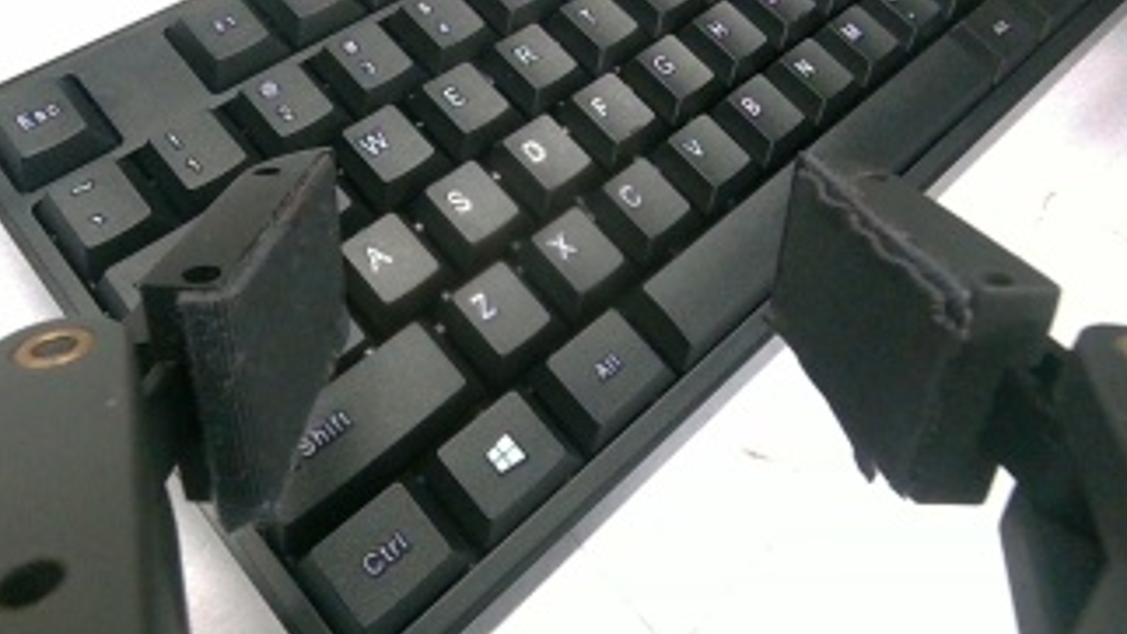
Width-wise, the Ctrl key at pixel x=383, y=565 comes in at 2.0cm.
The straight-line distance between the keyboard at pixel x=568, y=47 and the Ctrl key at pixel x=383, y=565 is 11.0cm.
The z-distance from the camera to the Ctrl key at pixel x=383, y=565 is 11.3cm.
